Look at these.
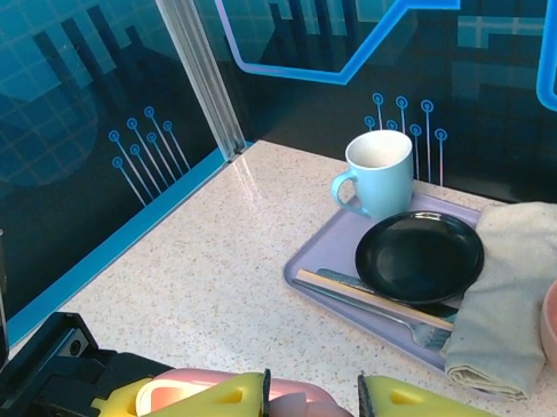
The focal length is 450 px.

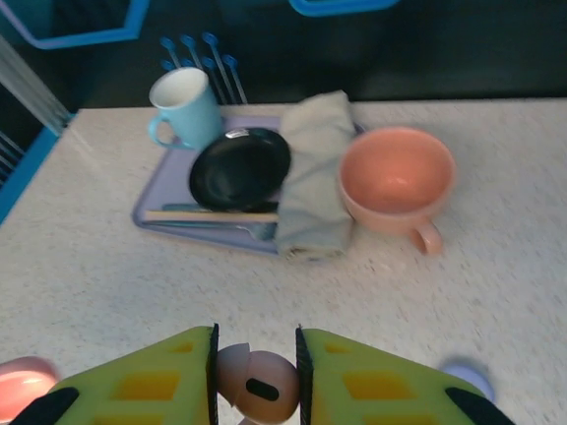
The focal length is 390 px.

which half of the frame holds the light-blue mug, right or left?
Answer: left
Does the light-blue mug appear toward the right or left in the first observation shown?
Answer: right
